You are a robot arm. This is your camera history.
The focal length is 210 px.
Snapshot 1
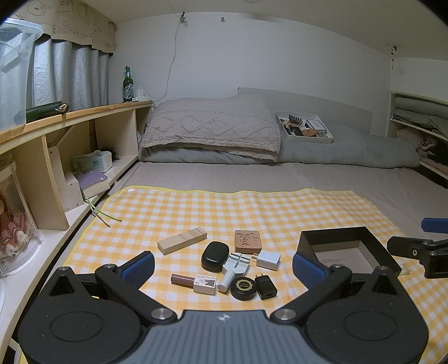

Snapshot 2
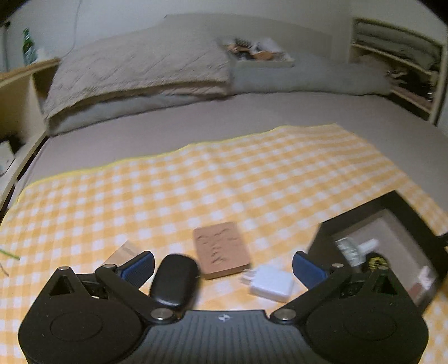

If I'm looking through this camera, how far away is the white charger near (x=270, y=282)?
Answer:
0.23 metres
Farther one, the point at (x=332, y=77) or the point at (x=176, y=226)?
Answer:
the point at (x=332, y=77)
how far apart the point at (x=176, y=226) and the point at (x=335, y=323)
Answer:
0.29 metres
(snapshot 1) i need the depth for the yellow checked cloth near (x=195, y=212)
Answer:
0.63 metres
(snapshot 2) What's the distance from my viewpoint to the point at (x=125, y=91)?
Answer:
0.59 metres
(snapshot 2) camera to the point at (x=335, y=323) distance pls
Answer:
0.05 metres
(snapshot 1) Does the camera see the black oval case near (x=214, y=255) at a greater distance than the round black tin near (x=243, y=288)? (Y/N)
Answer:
Y
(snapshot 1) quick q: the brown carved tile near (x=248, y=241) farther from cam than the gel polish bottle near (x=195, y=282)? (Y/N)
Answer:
Y
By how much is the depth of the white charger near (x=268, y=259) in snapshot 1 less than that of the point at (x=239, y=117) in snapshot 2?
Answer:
0.18 metres
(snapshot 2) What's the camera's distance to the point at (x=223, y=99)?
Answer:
0.76 metres
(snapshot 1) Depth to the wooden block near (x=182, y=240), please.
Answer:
0.48 metres
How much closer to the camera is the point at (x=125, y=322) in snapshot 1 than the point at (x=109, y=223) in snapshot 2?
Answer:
0.25 metres
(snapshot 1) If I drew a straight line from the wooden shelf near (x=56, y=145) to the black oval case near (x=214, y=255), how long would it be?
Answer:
0.52 metres
